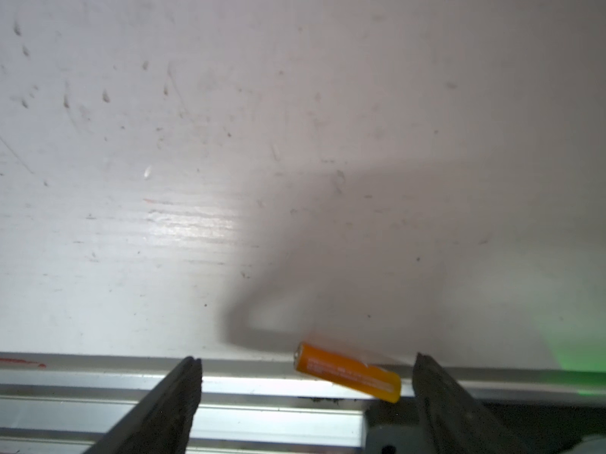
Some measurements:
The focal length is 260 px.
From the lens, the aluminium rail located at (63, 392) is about 12.9 cm away.
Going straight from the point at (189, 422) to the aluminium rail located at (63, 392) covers 9.1 cm.
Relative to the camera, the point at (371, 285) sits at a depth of 9.4 cm.
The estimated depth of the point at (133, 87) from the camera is 7.8 cm.
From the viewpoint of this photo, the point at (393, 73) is 7.1 cm away.
